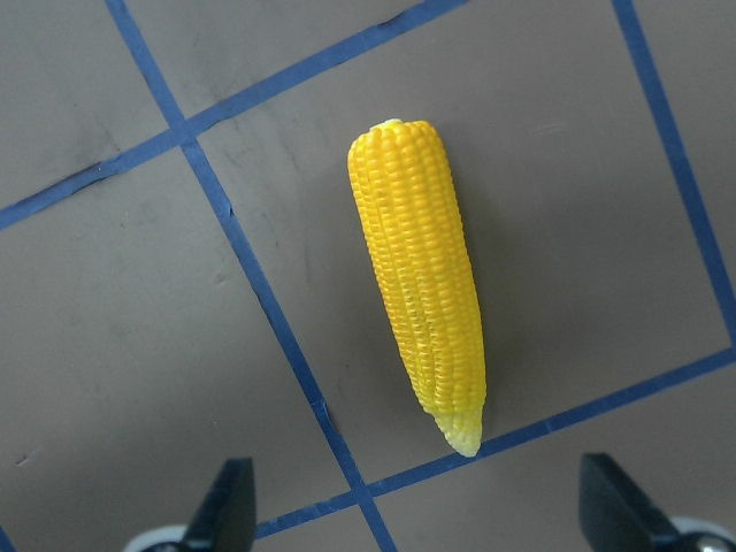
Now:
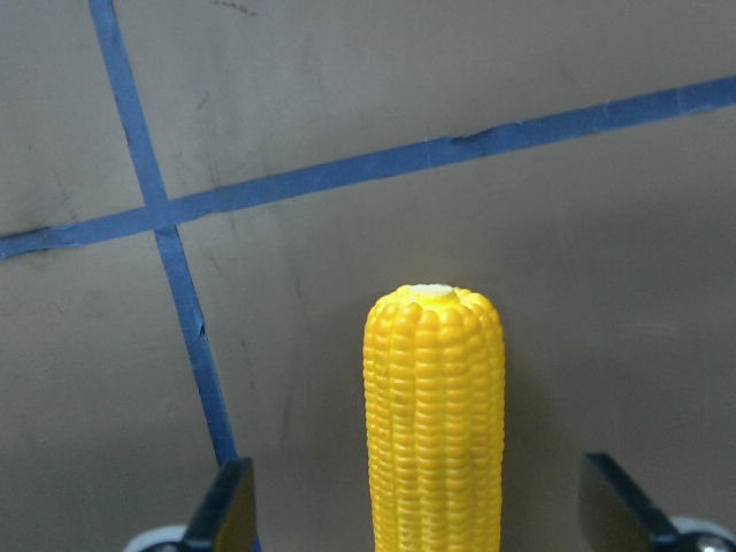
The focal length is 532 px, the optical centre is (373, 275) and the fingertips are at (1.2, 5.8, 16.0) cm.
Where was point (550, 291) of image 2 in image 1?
[473, 118]
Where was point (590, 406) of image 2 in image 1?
[521, 198]
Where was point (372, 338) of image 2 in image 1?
[353, 164]
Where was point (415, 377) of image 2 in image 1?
[387, 174]
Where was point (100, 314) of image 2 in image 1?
[152, 219]
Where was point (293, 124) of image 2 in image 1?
[264, 41]
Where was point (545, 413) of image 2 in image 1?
[492, 210]
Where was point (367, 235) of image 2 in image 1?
[335, 109]
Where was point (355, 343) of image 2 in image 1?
[344, 189]
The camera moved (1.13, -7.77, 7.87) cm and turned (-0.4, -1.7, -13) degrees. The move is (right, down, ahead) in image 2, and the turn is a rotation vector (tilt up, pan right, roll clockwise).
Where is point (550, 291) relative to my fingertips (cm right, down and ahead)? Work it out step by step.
Match in image 1: (473, 118)
Lens distortion: small
Corrected for the turn = (473, 118) rotated by (0.4, 1.7, 13) degrees = (523, 141)
Disparity in y = 141 - 291 = -150 px
Pixels from centre = 141 - 275 = -134 px
Depth = (focal length · move down - pixels from centre · move ahead) / disparity = (532 · (-7.77) - (-134) · 7.87) / (-150) = (-4133.64 - (-1054.58)) / (-150) = -3079.06 / (-150) = 20.5 cm
Right of the camera = (x - centre x) · depth / focal length = (550 - 373) · 20.5 / 532 = 6.8 cm
Down from the camera = (y - centre y) · depth / focal length = (291 - 275) · 20.5 / 532 = 0.6 cm
Offset = (right, down, depth) - fingertips = (6.8, 0.6, 20.5) - (1.2, 5.8, 16.0) = (5.6, -5.2, 4.5) cm
Between the fingers? no
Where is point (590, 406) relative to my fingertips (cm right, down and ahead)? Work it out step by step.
Match in image 1: (521, 198)
Lens distortion: small
Corrected for the turn = (521, 198) rotated by (0.4, 1.7, 13) degrees = (552, 231)
Disparity in y = 231 - 406 = -175 px
Pixels from centre = 231 - 275 = -44 px
Depth = (focal length · move down - pixels from centre · move ahead) / disparity = (532 · (-7.77) - (-44) · 7.87) / (-175) = (-4133.64 - (-346.28)) / (-175) = -3787.36 / (-175) = 21.6 cm
Right of the camera = (x - centre x) · depth / focal length = (590 - 373) · 21.6 / 532 = 8.8 cm
Down from the camera = (y - centre y) · depth / focal length = (406 - 275) · 21.6 / 532 = 5.3 cm
Offset = (right, down, depth) - fingertips = (8.8, 5.3, 21.6) - (1.2, 5.8, 16.0) = (7.6, -0.5, 5.6) cm
Between the fingers? no
